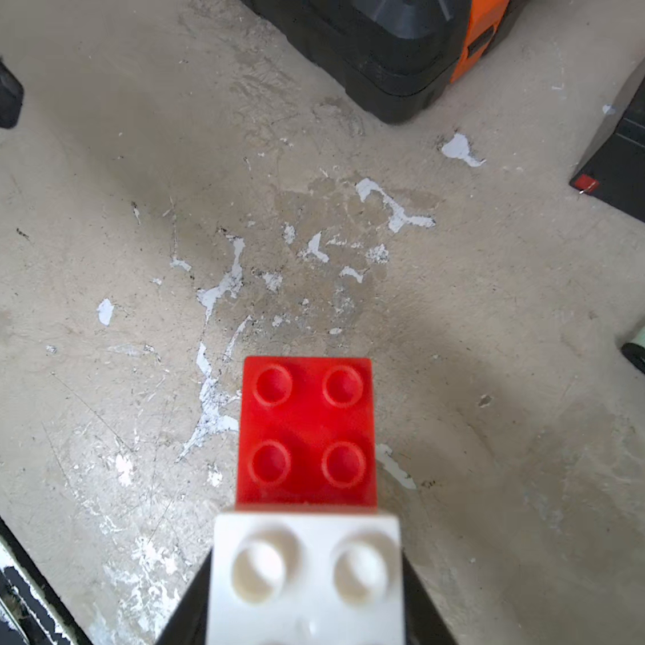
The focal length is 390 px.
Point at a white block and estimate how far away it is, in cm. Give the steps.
Location: (307, 587)
Endpoints: (209, 597), (402, 597)
Size in pixels = 402 − 209 = 193 px
Real size ≈ 3.2 cm
Depth = focal length × real size ÷ size in pixels = 390 × 3.2 ÷ 193 = 6.5 cm
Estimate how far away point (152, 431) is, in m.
0.246
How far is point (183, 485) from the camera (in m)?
0.237
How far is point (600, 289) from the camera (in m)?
0.249
